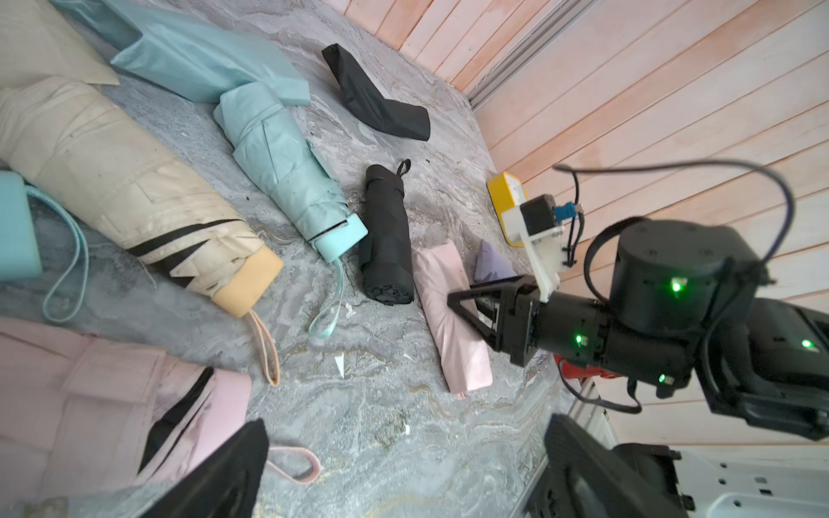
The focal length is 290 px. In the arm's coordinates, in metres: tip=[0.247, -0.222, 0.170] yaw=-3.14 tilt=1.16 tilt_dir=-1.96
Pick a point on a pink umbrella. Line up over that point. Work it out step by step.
Pink umbrella: pixel (90, 394)
Spot straight below the gripper: (253, 440)
Offset right in the image ≈ -0.087 m
Offset up in the image ≈ 0.014 m
Image right, in the arm's axes = (cos(yaw), sin(yaw)) = (cos(-3.14), sin(-3.14)) = (-1.000, -0.002)
Image up, in the arm's axes = (-sin(yaw), cos(yaw)) = (0.002, -1.000)
Move = offset right × image right + offset up × image up = -0.087 × (-1.000, -0.002) + 0.014 × (0.002, -1.000) = (0.087, -0.014) m
Goal = tip + move = (0.247, -0.222) + (0.087, -0.014) = (0.334, -0.236) m
Distance to move = √(0.087² + (-0.014)²) = 0.088 m
Already lined up (within 0.02 m)? 0.088 ≥ 0.02, so no
